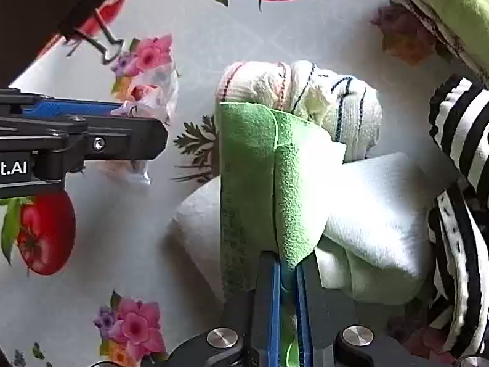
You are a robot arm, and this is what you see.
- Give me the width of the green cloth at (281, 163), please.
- Width-wise, the green cloth at (281, 163) comes in at 39 millimeters.
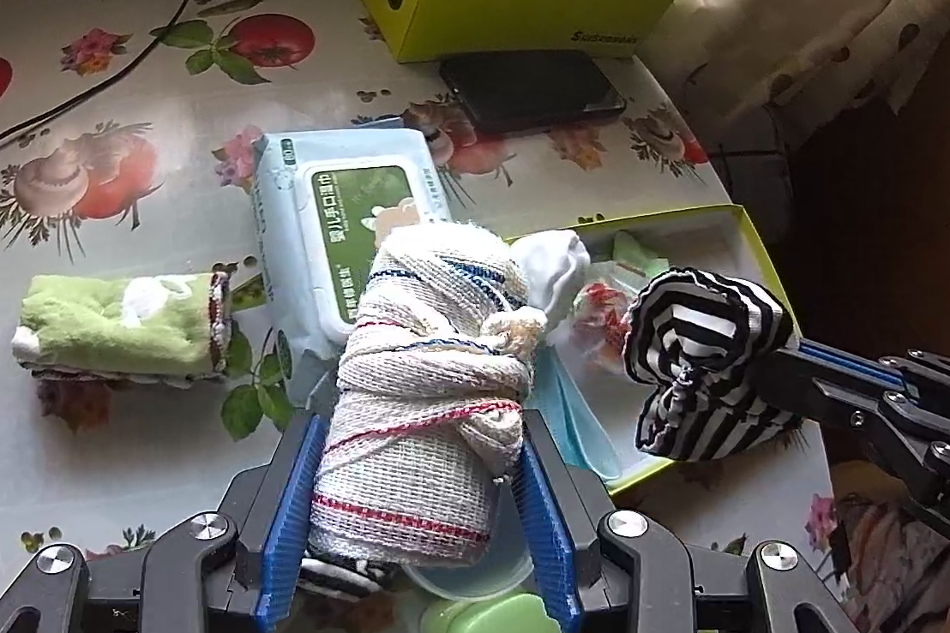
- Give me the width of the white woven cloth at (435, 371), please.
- Width-wise, the white woven cloth at (435, 371) comes in at 39 millimeters.
